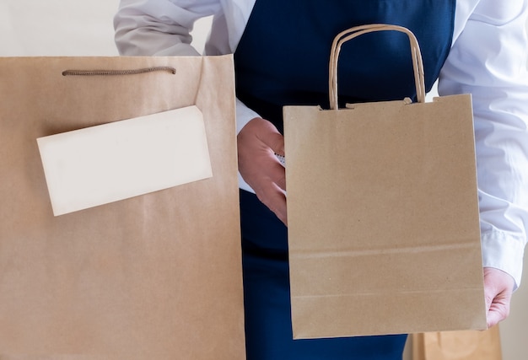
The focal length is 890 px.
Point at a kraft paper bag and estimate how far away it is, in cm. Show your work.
Location: (382, 212)
Opposite edges: (374, 25), (387, 331)
Size in the image = √((387 − 374)² + (331 − 25)²) = 306 px
Physical size ≈ 28.8 cm
Depth = focal length × physical size ÷ size in the image = 890 × 28.8 ÷ 306 = 83.8 cm
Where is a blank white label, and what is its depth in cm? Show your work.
Location: (125, 158)
Opposite edges: (45, 177), (206, 140)
Size in the image = √((206 − 45)² + (177 − 140)²) = 165 px
Physical size ≈ 15.8 cm
Depth = focal length × physical size ÷ size in the image = 890 × 15.8 ÷ 165 = 85.2 cm
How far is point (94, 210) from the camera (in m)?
0.863
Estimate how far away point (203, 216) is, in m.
0.876
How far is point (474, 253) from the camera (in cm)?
83.9
